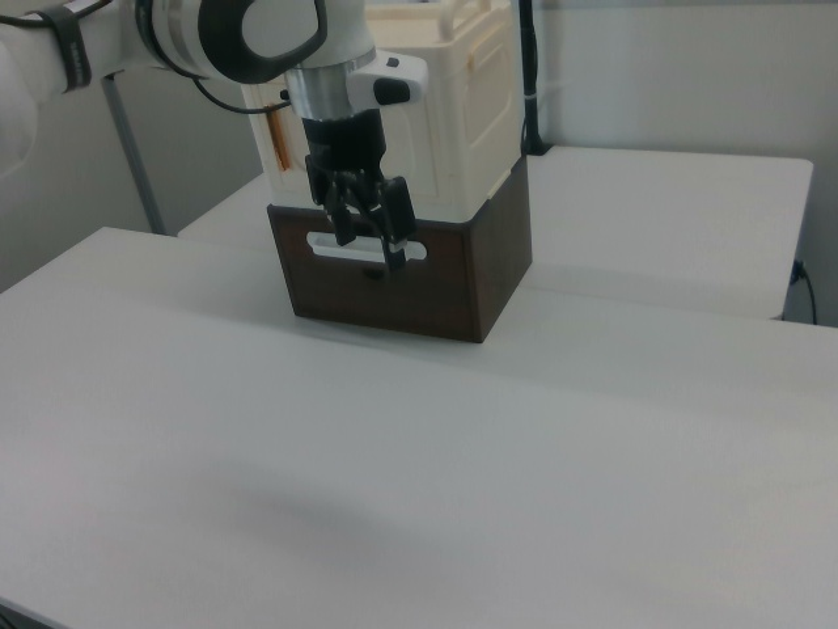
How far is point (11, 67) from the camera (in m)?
0.519
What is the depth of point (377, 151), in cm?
76.5
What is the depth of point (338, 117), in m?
0.737
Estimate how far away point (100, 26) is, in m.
0.652
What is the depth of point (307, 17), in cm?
64.1
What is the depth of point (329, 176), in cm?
82.0
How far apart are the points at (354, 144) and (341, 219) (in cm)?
13.5
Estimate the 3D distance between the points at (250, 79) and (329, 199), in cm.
20.5
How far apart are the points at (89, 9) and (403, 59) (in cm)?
27.0
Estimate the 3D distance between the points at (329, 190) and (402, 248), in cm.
10.0
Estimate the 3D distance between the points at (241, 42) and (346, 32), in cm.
11.3
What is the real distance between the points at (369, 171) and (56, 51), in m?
0.284
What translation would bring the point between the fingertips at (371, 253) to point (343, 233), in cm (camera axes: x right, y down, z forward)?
-3.2, -2.3, 2.2
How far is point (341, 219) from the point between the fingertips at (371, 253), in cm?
5.2
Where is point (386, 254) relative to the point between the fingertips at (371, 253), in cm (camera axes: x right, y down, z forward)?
1.9, 0.5, -4.9
